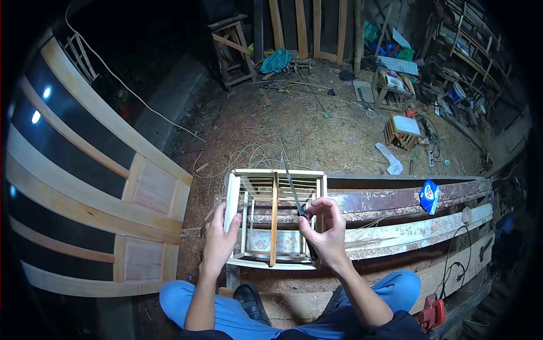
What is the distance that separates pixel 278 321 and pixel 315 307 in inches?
6.86

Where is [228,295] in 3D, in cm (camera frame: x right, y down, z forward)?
(-19.0, 53.4, 60.2)

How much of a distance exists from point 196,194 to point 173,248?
0.530 metres

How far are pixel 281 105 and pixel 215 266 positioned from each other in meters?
1.695

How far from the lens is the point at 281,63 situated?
71.69 inches

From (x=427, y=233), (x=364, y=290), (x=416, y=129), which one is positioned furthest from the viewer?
(x=416, y=129)

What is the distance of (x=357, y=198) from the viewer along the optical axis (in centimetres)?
69.5

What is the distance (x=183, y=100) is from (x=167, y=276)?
2160 millimetres

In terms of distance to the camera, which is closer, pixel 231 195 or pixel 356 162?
pixel 231 195

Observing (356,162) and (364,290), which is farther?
(356,162)

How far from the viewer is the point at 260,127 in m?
1.637

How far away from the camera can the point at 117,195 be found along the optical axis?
2.376ft

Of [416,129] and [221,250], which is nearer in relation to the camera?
[221,250]

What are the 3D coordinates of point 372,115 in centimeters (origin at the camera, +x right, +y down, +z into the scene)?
(106.6, -60.0, 154.9)

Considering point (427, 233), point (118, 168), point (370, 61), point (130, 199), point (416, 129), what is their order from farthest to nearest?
point (370, 61), point (416, 129), point (130, 199), point (118, 168), point (427, 233)

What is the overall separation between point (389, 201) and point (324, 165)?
77.3cm

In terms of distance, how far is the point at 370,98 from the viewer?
1605 millimetres

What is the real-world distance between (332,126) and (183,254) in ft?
5.821

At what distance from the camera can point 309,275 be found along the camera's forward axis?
3.009ft

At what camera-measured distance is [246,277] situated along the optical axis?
3.403 ft

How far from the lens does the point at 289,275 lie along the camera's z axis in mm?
936

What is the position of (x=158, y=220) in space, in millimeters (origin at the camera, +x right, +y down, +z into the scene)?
(-876, 365, 1090)

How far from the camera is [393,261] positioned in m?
0.864
